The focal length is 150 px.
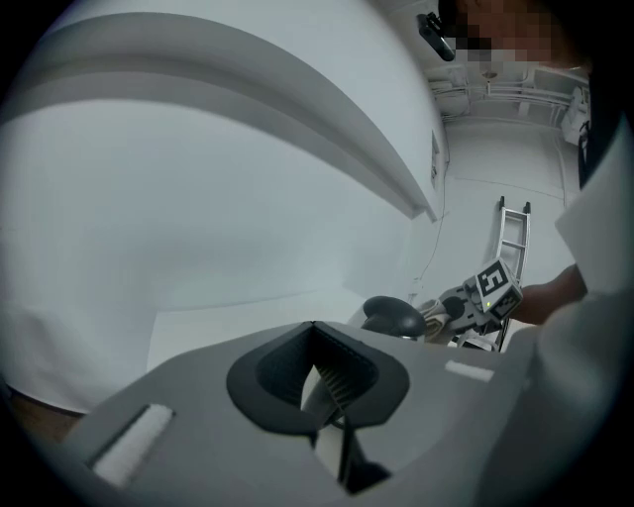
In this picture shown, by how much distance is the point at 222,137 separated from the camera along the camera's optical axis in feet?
0.980

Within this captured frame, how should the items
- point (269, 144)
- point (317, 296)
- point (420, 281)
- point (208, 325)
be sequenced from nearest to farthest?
point (208, 325) → point (269, 144) → point (317, 296) → point (420, 281)

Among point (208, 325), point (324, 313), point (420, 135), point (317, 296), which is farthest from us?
point (420, 135)

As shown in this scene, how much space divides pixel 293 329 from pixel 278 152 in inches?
19.04

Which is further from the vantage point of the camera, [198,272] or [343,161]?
[343,161]

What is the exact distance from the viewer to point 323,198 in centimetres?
56.2

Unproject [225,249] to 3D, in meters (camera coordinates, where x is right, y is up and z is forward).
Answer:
(-0.255, 0.008, 0.393)

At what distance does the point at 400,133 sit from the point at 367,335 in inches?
34.04

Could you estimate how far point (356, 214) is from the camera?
0.721 meters

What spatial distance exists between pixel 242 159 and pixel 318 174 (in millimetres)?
271

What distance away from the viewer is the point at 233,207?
1.238 feet

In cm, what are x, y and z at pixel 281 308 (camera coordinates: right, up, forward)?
(-11.5, -20.2, 50.7)

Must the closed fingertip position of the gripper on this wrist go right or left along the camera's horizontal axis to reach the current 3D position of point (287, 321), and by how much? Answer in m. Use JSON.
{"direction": "left", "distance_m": 0.092}

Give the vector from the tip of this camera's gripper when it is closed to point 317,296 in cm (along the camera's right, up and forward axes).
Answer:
(0.6, -14.6, 53.7)

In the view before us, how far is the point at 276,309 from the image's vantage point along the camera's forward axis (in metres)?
0.495

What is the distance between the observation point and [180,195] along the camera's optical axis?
285mm

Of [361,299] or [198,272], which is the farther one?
[361,299]

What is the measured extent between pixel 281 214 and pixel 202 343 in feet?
1.394

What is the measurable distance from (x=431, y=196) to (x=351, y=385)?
158.4 cm

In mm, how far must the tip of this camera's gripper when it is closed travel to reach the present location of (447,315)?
288

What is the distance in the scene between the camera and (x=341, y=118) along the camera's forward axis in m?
0.421

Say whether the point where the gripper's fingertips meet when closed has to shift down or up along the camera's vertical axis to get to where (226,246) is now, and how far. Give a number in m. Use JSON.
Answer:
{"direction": "up", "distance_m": 0.070}

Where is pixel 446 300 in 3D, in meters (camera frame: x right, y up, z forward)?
(0.285, -0.106, 0.253)

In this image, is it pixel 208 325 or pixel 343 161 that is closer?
pixel 208 325

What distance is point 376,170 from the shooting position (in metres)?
0.739

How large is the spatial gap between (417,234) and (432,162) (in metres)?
0.789

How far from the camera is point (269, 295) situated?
1.738 feet
